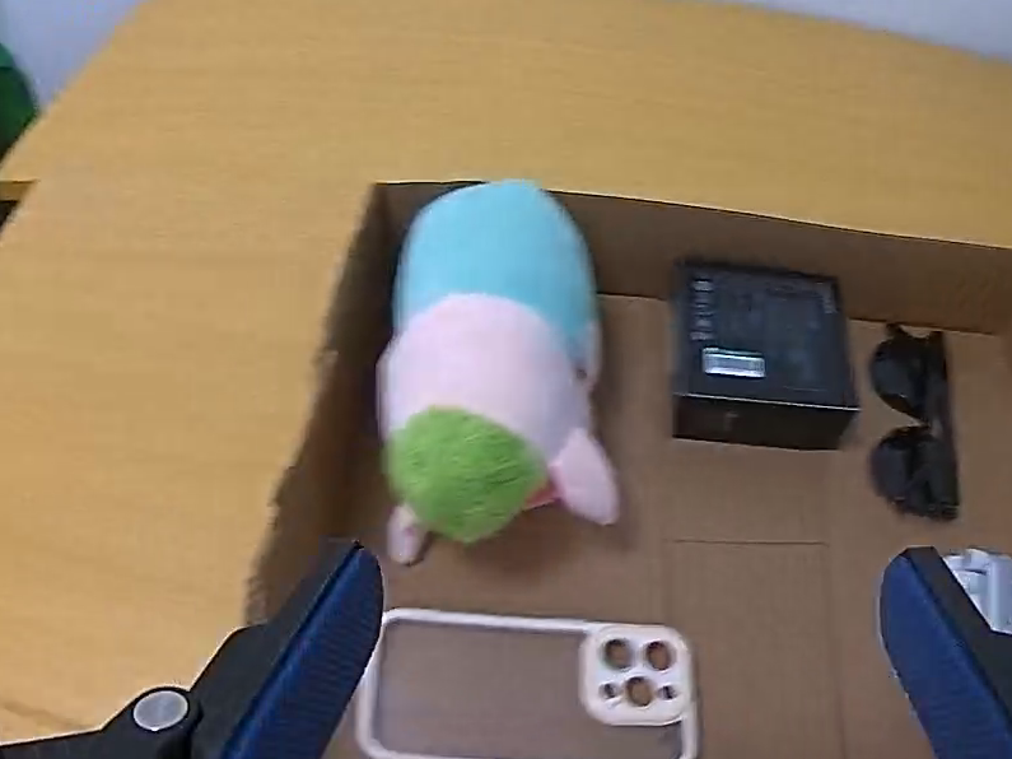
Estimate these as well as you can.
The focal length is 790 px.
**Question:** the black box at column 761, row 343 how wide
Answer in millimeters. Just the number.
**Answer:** 100

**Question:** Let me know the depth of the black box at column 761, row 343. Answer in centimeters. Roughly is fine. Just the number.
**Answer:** 43

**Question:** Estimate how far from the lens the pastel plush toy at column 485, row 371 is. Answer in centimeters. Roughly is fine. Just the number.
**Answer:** 32

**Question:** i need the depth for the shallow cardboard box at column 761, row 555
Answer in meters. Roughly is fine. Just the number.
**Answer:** 0.39

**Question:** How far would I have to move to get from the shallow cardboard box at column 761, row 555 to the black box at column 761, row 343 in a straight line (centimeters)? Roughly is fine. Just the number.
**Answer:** 12

